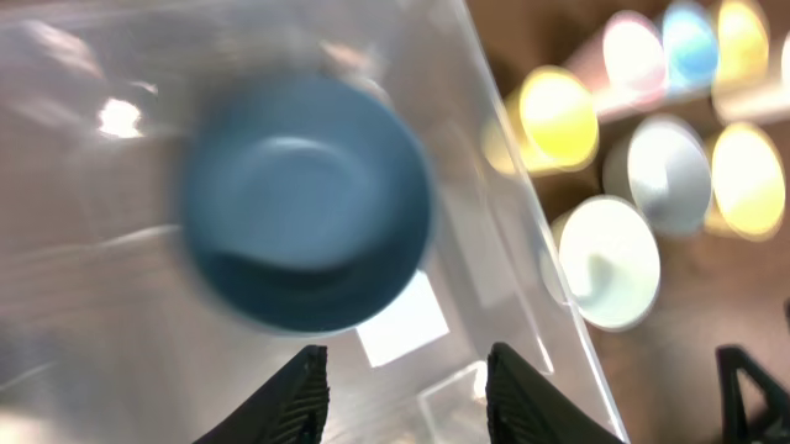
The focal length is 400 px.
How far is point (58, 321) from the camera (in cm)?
27.1
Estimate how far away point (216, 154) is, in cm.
30.3
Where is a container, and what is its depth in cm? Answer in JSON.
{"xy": [119, 67], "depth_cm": 30.0}
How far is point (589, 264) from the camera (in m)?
0.420
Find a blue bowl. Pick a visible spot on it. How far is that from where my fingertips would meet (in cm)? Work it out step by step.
Where the fingertips would meet: at (393, 364), depth ≈ 9.5 cm
Blue bowl: at (309, 191), depth ≈ 32.7 cm
Forward = object depth − fingertip depth = 32.7 − 9.5 = 23.2 cm
Right of the fingertips ≈ -7.1 cm
Down from the fingertips ≈ -5.9 cm
Distance = √(forward² + right² + down²) = √(23.2² + (-7.1)² + (-5.9)²) = 25.0 cm
